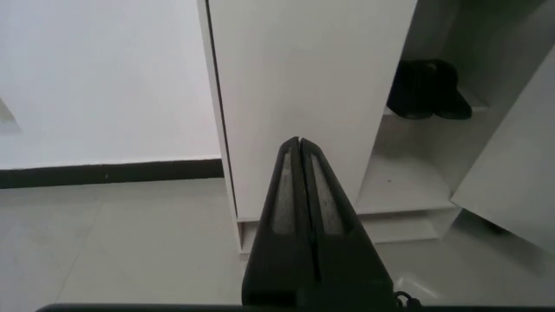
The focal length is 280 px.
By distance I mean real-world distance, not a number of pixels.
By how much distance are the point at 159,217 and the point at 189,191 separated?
4.64 inches

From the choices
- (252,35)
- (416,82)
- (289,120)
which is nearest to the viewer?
(252,35)

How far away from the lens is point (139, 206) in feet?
2.809

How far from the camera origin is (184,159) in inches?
35.05

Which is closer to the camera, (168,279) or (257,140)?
(257,140)

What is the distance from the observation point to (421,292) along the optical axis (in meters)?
0.688

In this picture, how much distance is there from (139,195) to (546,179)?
101.1 cm

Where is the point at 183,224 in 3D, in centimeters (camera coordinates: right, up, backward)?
(-26.6, -18.7, -81.8)

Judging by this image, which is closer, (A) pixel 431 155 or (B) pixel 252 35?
(B) pixel 252 35

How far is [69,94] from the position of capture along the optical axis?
725 mm

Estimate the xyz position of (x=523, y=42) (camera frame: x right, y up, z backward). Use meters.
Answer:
(0.450, 0.211, -0.503)

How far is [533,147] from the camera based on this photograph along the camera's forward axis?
1.698ft

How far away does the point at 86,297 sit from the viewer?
0.667m

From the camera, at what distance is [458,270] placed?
73.1cm

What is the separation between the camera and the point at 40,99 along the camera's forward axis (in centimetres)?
72.7

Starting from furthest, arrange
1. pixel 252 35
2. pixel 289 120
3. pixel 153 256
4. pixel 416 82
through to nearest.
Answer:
pixel 153 256
pixel 416 82
pixel 289 120
pixel 252 35

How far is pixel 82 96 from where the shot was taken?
0.733 m

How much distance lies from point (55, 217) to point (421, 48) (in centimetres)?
113.2

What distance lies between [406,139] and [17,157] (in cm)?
116.8

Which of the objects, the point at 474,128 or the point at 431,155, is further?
the point at 431,155

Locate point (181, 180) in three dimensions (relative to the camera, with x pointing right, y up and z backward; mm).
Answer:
(-308, -70, -930)

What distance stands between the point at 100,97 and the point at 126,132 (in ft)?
0.381

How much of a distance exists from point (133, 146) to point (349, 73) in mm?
689
